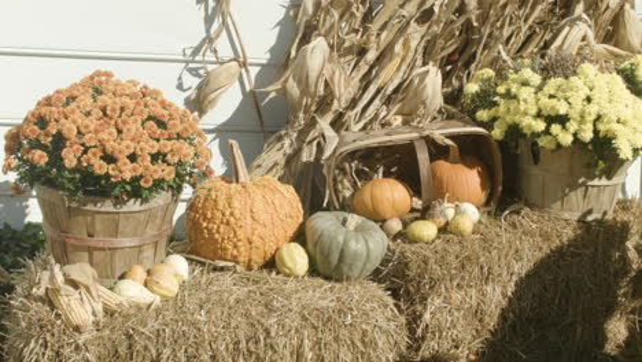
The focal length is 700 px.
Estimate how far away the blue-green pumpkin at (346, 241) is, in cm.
303.7
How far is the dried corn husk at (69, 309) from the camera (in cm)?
250.2
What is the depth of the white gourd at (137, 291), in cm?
272.7
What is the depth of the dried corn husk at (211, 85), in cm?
364.1
